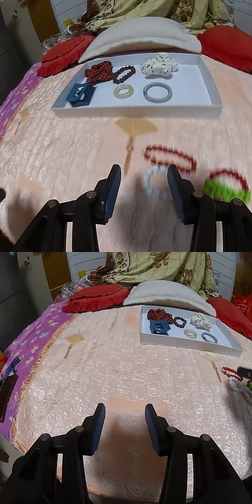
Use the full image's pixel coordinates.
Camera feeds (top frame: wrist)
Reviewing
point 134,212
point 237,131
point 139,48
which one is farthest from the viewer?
point 139,48

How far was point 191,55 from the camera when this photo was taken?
0.30m

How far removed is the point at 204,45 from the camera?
35.9cm

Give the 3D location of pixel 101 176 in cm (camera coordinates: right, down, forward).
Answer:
(-3.6, 7.1, 18.1)

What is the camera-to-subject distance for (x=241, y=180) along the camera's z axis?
0.12 m

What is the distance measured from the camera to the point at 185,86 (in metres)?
0.26

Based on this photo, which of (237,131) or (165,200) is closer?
(165,200)

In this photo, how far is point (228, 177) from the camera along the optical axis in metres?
0.13

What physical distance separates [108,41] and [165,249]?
0.54 meters

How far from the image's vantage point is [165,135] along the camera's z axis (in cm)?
19.9

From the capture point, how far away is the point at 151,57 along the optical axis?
0.34 metres

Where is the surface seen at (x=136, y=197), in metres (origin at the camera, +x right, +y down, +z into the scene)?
(0.011, 0.090, 0.152)

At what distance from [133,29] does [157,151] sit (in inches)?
15.82

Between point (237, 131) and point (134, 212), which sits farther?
point (237, 131)

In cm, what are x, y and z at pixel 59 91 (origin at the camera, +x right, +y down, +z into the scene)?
(-20.6, -10.7, 37.3)

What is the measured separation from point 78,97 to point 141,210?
245 mm

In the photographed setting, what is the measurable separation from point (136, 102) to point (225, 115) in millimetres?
169

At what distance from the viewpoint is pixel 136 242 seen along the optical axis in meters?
0.12

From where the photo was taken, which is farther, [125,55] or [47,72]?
[47,72]

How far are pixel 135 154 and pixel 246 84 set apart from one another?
0.33 m

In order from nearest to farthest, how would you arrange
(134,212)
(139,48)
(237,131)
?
(134,212) → (237,131) → (139,48)

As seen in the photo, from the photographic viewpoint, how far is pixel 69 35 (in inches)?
30.55

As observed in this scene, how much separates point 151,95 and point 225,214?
0.781 ft
